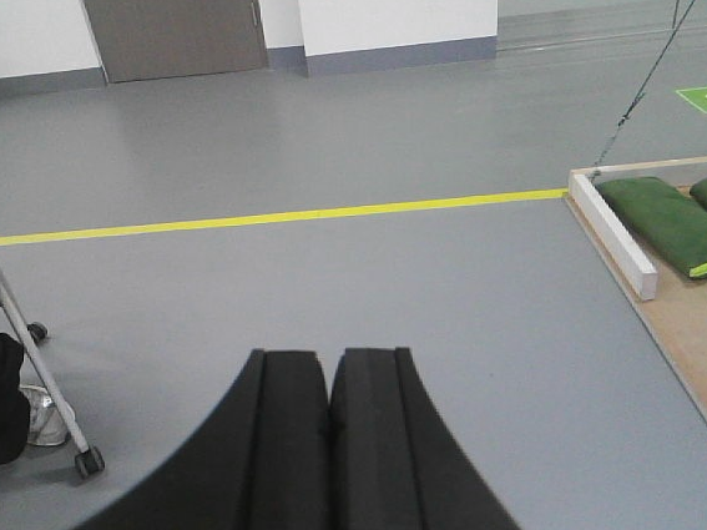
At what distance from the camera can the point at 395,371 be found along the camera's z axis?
0.14m

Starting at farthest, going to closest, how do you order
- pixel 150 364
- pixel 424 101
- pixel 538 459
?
pixel 424 101 > pixel 150 364 > pixel 538 459

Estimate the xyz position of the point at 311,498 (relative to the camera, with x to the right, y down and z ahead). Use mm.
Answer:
(-6, 35, 94)

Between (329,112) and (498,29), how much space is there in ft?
3.47

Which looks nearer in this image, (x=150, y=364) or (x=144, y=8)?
(x=150, y=364)

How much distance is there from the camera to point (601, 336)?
55.32 inches

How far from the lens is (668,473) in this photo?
1113mm

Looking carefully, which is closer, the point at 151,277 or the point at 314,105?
the point at 151,277

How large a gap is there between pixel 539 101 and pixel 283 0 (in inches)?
58.19

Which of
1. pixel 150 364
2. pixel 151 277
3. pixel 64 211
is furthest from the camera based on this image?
pixel 64 211

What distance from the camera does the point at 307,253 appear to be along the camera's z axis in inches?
70.61

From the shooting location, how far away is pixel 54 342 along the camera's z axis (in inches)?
61.96

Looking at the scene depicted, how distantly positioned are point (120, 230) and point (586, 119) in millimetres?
1755

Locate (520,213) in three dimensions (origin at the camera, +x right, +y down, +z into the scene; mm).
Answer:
(494, -153, 1852)

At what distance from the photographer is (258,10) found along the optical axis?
3.22 m

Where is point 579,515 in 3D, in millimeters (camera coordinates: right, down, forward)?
(371, 412, 1064)

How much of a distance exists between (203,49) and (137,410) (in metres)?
2.52

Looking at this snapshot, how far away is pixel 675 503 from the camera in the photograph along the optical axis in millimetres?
1065

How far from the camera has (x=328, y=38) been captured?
3.06m

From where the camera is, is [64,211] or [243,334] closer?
[243,334]

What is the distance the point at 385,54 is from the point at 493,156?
1183 millimetres

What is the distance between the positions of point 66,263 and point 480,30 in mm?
2215

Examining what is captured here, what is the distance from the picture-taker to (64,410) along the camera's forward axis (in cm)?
116.9
